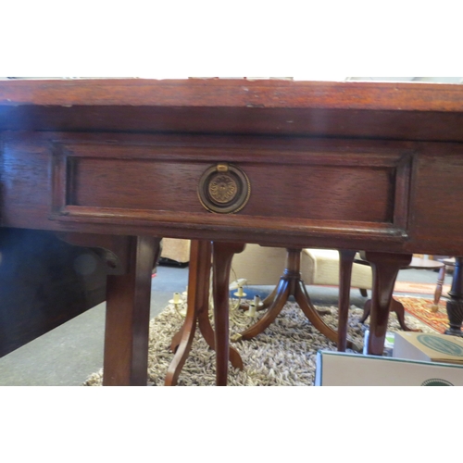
* **length of the drawer front:** 37.0 cm
* **the table leg at (129, 317) width estimate:** 6.2 cm
* **the curved table leg at (221, 303) camera range:** 80.5 cm
